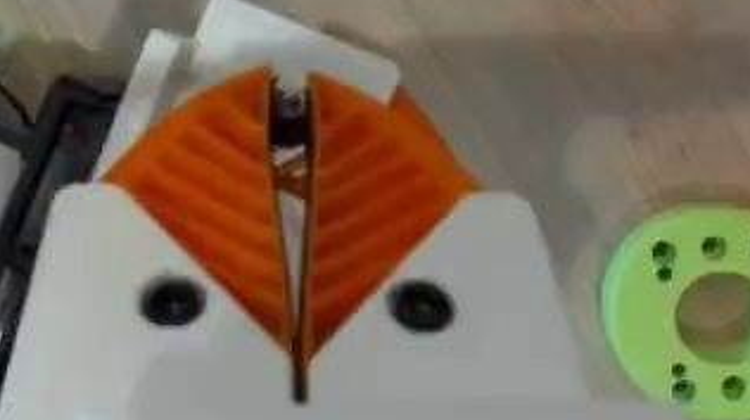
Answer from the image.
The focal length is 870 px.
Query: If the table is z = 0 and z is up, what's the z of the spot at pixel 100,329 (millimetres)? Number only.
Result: 308
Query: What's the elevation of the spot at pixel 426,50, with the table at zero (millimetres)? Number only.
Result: 0
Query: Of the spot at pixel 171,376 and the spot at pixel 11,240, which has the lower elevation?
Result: spot at pixel 11,240
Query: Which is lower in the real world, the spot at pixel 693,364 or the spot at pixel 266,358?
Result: spot at pixel 693,364
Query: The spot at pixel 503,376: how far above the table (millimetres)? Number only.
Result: 308
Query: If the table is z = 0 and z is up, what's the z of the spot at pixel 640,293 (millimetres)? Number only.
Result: 15
